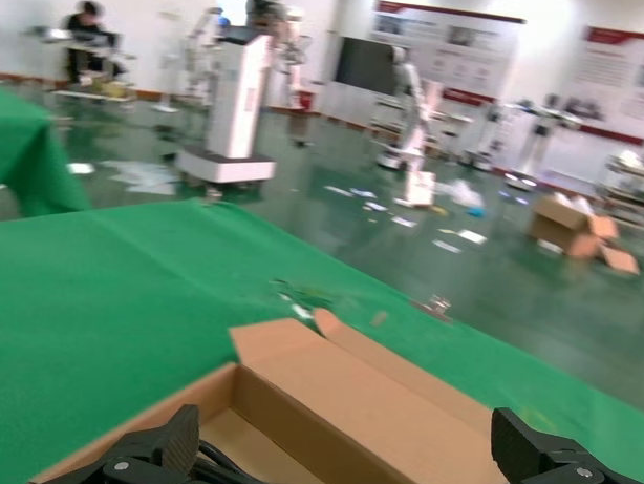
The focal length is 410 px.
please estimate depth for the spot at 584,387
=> 1.9 ft.
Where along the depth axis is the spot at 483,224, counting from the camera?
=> 13.4 ft.
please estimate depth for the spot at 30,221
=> 2.1 ft.
